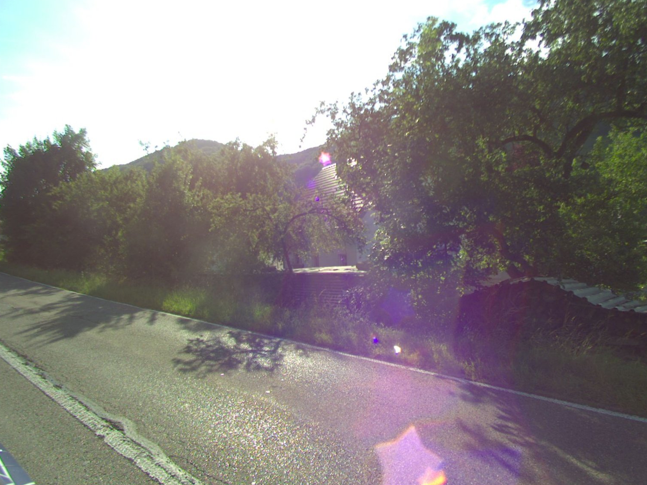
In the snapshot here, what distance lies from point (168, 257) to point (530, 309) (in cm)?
1150

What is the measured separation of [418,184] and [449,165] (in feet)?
1.91

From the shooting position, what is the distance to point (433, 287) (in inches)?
311

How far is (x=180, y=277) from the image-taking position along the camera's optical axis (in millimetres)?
14040

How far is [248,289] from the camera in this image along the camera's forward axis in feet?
39.3

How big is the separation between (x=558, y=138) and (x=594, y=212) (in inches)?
70.7

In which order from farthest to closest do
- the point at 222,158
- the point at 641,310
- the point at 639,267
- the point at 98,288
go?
the point at 222,158
the point at 98,288
the point at 639,267
the point at 641,310

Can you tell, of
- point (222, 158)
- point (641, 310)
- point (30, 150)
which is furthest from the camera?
point (30, 150)

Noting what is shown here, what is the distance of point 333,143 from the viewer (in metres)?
9.79

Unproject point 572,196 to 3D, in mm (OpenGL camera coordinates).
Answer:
(3729, 668, -6321)

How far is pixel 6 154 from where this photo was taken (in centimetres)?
2534

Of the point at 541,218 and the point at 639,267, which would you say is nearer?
the point at 541,218

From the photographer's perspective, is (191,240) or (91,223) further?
(91,223)

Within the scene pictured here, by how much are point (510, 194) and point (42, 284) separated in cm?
1716

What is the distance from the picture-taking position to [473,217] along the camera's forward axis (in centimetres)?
821

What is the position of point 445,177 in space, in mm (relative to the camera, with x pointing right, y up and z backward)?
(2052, 1068, -7132)

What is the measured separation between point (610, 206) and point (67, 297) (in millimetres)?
14002

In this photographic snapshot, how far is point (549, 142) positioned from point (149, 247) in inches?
505

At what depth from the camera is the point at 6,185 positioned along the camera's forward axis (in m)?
25.1

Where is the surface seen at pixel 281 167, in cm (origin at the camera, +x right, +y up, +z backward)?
(-196, 346, -2023)

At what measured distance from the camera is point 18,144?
89.1ft

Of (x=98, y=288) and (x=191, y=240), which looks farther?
(x=191, y=240)

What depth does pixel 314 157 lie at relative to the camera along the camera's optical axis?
9880 mm
